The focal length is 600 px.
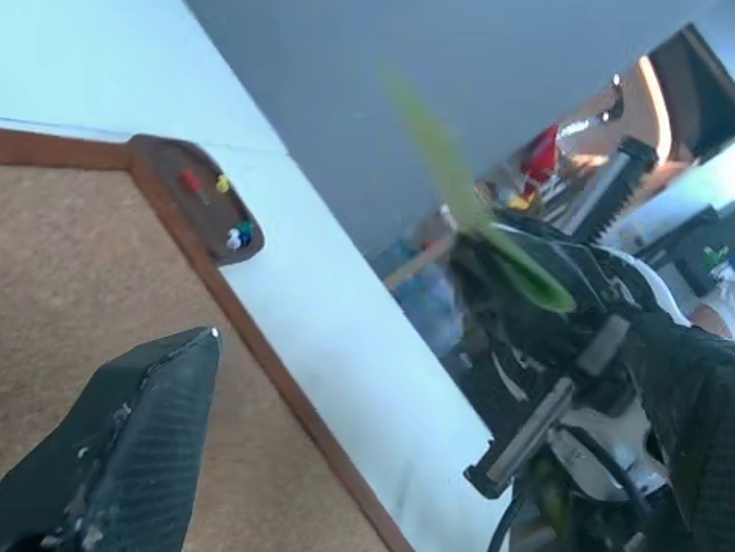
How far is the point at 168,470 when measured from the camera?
78 mm

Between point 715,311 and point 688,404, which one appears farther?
point 715,311

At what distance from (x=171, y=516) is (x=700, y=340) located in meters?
0.077

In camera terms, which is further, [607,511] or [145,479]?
[607,511]

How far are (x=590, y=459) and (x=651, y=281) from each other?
0.323ft

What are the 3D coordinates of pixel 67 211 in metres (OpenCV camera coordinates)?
(-0.128, -0.028, 0.258)

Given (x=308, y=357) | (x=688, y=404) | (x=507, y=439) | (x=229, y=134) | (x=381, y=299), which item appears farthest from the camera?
(x=381, y=299)

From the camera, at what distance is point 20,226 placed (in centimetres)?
23.0

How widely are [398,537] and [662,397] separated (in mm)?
258

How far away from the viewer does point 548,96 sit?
0.849m

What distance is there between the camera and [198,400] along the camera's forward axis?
93mm

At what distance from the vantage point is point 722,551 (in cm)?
7.4

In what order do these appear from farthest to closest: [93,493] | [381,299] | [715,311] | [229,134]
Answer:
[715,311], [381,299], [229,134], [93,493]

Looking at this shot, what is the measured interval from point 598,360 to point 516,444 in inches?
1.96

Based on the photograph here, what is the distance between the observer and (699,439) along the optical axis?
0.256 ft

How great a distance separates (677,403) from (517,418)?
0.460 feet

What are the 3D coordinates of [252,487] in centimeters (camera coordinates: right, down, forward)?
(-4.8, 8.8, 24.8)

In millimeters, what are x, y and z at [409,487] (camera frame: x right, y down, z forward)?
(28, 141, 395)

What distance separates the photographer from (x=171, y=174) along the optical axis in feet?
1.200

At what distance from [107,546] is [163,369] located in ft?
0.076

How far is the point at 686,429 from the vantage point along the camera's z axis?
3.19 inches

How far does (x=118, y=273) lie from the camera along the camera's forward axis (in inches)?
10.25

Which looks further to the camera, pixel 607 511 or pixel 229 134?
pixel 229 134
